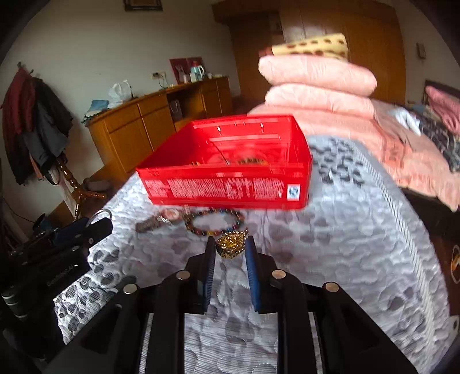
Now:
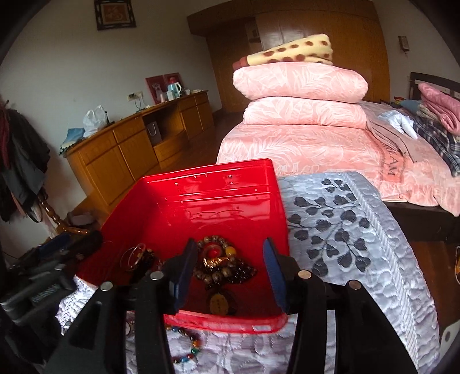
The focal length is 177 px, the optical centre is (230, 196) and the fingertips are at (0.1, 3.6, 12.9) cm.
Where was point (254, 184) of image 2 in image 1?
[279, 135]
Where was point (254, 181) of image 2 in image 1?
[279, 133]
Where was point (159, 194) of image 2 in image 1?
[201, 137]
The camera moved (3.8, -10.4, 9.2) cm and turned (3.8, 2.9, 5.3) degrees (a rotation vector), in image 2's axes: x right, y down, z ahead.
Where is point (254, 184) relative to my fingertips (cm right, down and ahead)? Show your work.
Match in image 1: (279, 135)
Lens distortion: too large to triangulate
Estimated depth: about 29.8 cm
Right of the camera = (x - centre x) * depth / focal length = (254 - 230) * 29.8 / 177 = 4.0 cm
Down from the camera = (y - centre y) * depth / focal length = (184 - 196) * 29.8 / 177 = -2.0 cm
Offset = (right, down, depth) - fingertips = (4.0, -2.0, 29.8) - (0.1, 3.6, 12.9) = (3.9, -5.6, 16.9) cm
Would closing now pinch that exact spot? no
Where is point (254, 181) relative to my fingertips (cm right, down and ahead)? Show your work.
Match in image 1: (279, 133)
Lens distortion: too large to triangulate
Estimated depth: about 29.3 cm
Right of the camera: about 4.1 cm
Down from the camera: about -2.4 cm
Offset = (right, down, depth) - fingertips = (4.1, -2.4, 29.3) - (0.1, 3.6, 12.9) = (4.0, -6.0, 16.4) cm
Would closing now pinch that exact spot? no
